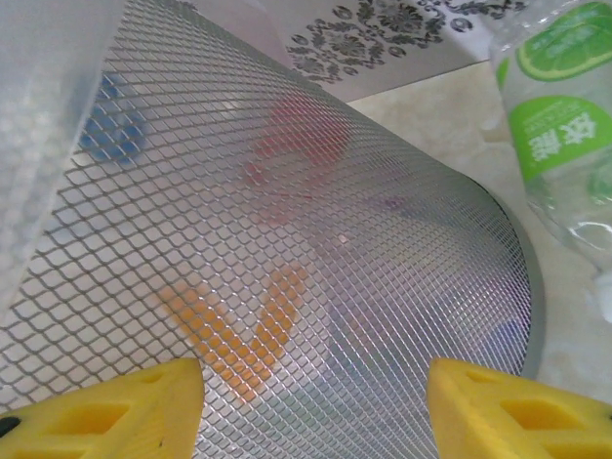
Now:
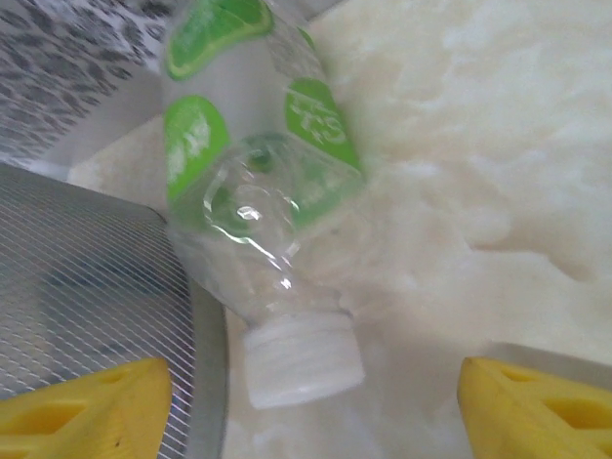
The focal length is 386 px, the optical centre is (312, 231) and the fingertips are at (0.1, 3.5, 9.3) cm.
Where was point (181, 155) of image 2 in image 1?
[556, 142]
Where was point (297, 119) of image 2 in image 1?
out of view
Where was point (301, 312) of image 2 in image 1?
out of view
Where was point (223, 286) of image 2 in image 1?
[586, 239]
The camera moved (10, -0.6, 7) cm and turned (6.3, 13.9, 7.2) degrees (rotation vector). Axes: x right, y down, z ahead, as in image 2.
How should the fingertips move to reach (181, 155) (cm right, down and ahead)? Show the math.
Match in image 1: (556, 142)
Lens distortion: small
With the camera's turn undone = (556, 142) rotated by (-6.3, -13.9, -7.2) degrees = (429, 172)
Disparity in x = 429 - 181 = 248 px
Pixels from centre = 429 - 312 = 117 px
Depth = (focal length · move right - pixels from centre · move ahead) / disparity = (386 · 10 - 117 · 7) / 248 = (3860 - 819) / 248 = 3041 / 248 = 12.3 cm
Right of the camera = (x - centre x) · depth / focal length = (181 - 312) · 12.3 / 386 = -4.2 cm
Down from the camera = (y - centre y) · depth / focal length = (155 - 231) · 12.3 / 386 = -2.4 cm
From the fingertips = (right, down, depth) - fingertips = (-4.2, -2.4, 12.3) - (0.1, 3.5, 9.3) = (-4.3, -5.9, 3.0) cm
Between the fingers? no
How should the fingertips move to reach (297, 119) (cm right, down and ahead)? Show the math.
Match in image 1: out of view, so can't triangulate
Estimated depth ≈ 11.7 cm
Right of the camera = (x - centre x) · depth / focal length = (297 - 312) · 11.7 / 386 = -0.5 cm
Down from the camera = (y - centre y) · depth / focal length = (119 - 231) · 11.7 / 386 = -3.4 cm
From the fingertips = (right, down, depth) - fingertips = (-0.5, -3.4, 11.7) - (0.1, 3.5, 9.3) = (-0.6, -6.9, 2.4) cm
Between the fingers? no
